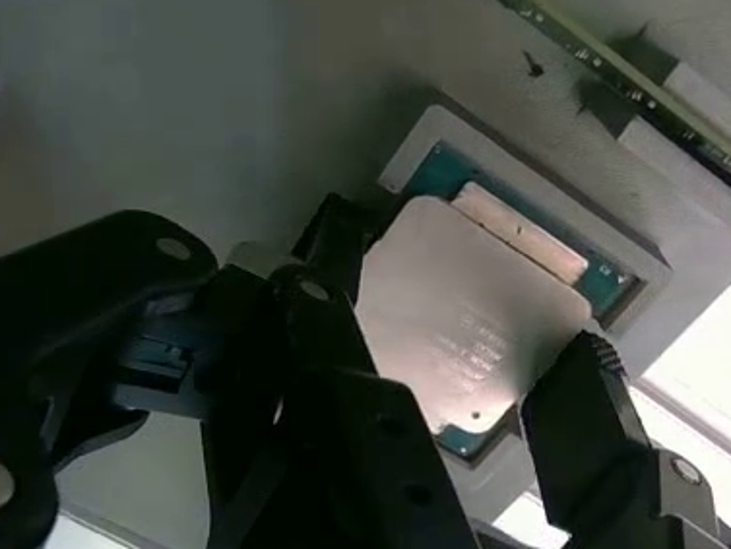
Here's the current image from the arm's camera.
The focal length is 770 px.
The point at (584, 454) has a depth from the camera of 129 millimeters.
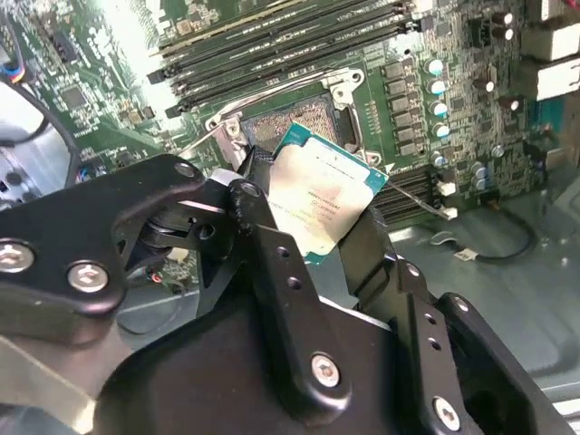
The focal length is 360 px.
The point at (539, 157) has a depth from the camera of 232 millimeters.
